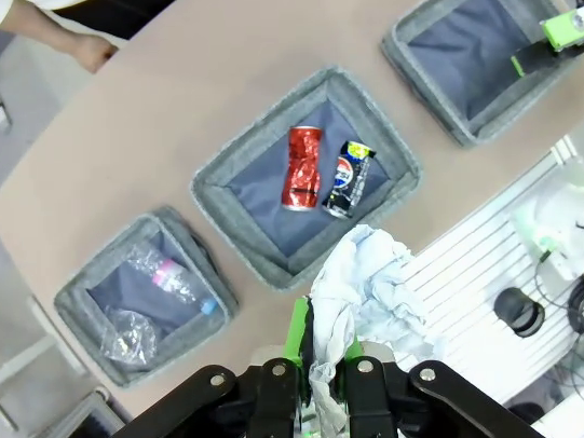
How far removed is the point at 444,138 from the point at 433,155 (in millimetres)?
34

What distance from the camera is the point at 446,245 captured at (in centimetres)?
76.0

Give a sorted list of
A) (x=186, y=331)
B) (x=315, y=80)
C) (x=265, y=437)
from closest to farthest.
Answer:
(x=265, y=437), (x=315, y=80), (x=186, y=331)

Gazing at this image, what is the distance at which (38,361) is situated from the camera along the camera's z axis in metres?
1.735

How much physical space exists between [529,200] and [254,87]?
1.977 feet

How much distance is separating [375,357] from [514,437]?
0.173 ft

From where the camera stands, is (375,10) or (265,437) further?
(375,10)

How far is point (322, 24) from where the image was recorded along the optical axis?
1.906 feet

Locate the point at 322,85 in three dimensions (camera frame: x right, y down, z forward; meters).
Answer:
(0.046, -0.205, 0.579)

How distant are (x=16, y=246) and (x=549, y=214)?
3.632ft

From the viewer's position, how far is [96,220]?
2.159ft

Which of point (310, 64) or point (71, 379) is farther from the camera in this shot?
point (71, 379)

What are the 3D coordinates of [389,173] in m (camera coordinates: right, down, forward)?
(0.152, -0.072, 0.598)

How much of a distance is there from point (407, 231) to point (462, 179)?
0.415 ft

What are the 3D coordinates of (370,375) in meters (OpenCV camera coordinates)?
(0.023, 0.046, 0.106)

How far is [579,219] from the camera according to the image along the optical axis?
57.5 cm

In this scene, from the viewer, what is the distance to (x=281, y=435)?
0.083m

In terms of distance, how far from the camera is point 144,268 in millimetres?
602

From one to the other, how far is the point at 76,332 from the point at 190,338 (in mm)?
217

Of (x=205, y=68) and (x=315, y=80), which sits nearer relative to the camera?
(x=315, y=80)

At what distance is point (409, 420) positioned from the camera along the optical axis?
0.331 ft

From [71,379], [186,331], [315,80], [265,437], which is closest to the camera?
[265,437]

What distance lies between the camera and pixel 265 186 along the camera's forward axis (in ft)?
2.029
